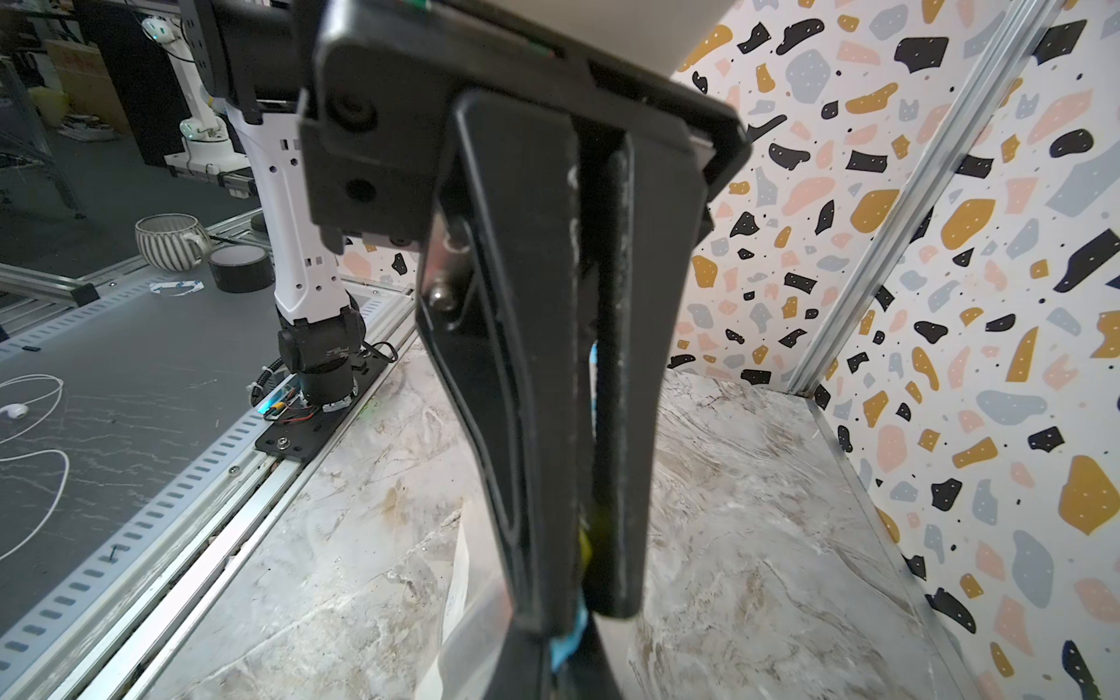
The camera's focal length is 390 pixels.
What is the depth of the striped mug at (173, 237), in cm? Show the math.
Actual size ≈ 10.6 cm
Edge pixels: (173, 213), (173, 271)
Size in the image = 271 - 213 = 58 px
Distance = focal length · actual size / size in the image = 390 · 10.6 / 58 = 71.3 cm
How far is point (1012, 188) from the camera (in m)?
0.466
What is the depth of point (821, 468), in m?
0.588
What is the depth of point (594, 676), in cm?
5.9
